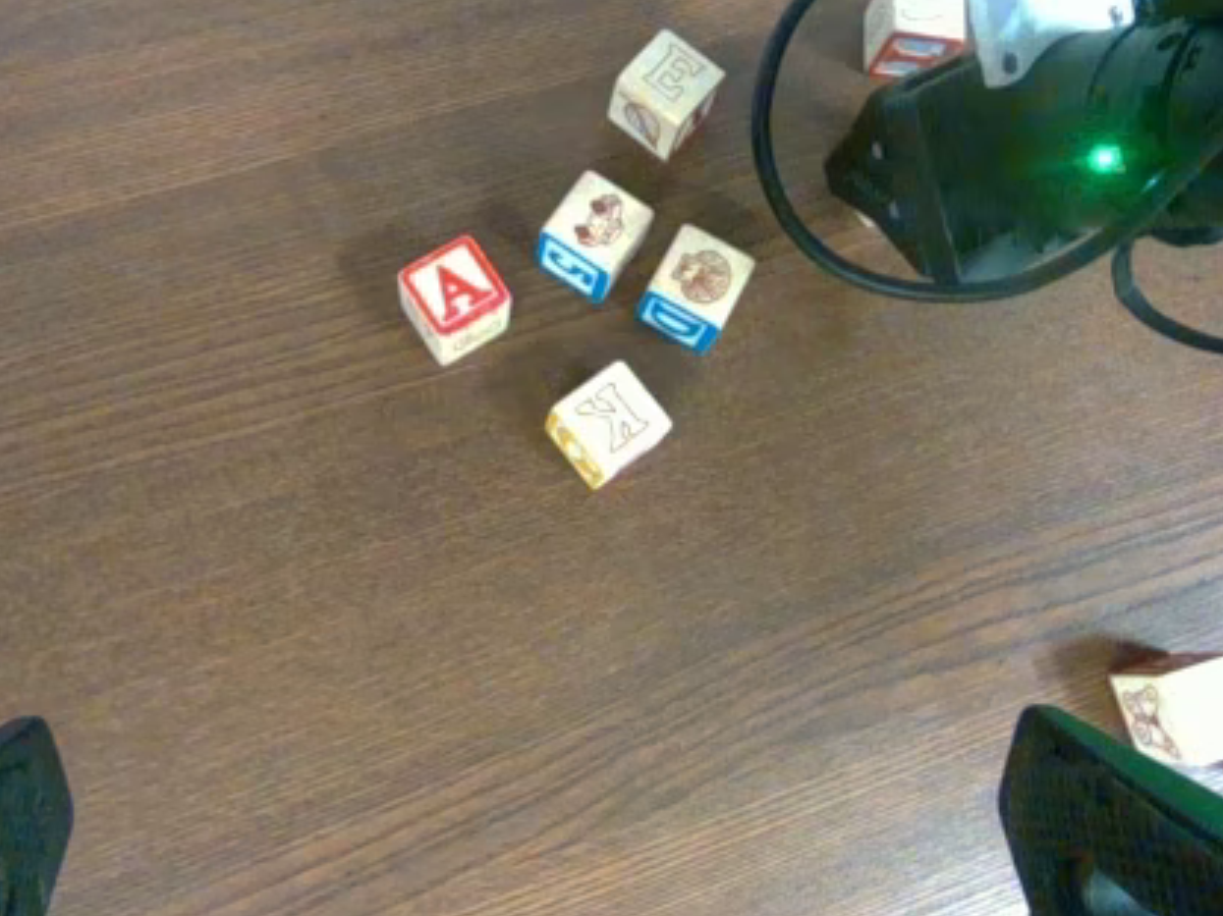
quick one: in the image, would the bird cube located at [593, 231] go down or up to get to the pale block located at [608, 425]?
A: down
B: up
A

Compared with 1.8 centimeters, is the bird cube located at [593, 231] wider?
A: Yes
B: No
A

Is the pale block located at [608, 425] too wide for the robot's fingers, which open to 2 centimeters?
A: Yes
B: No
A

